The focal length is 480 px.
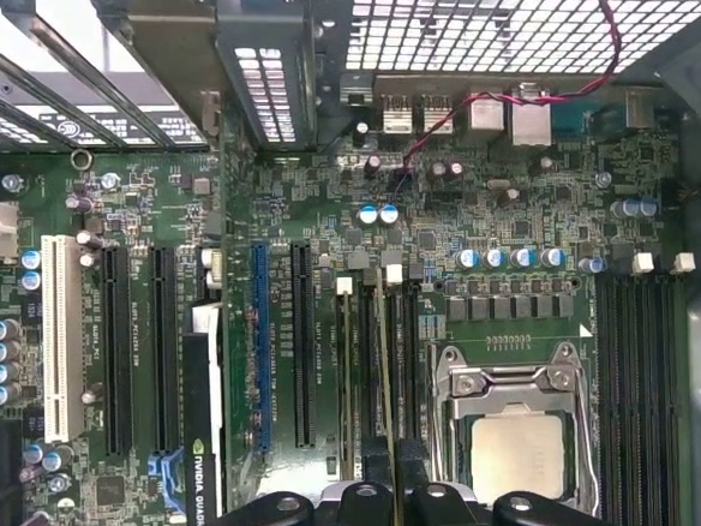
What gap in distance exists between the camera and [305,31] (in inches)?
4.62

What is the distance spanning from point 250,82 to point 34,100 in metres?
0.08

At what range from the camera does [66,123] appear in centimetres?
18.0

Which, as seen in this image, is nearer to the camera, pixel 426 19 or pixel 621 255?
pixel 426 19

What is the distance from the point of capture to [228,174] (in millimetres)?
150

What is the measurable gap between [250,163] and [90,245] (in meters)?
0.08

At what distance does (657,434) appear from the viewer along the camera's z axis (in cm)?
22.1

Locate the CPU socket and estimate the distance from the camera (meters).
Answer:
(519, 431), 0.213 meters

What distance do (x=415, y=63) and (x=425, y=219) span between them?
0.07 metres

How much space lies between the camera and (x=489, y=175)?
22.4cm

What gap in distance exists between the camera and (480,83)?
0.19 m

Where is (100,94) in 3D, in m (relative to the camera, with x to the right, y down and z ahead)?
(-0.080, -0.054, 0.154)

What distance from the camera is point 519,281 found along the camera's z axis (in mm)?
222

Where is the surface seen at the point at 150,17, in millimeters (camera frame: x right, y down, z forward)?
(-45, -55, 109)

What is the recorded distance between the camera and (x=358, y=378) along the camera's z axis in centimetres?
21.5

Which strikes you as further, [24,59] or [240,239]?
[240,239]

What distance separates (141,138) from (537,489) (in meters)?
0.23

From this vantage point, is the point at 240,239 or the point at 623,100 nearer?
the point at 240,239
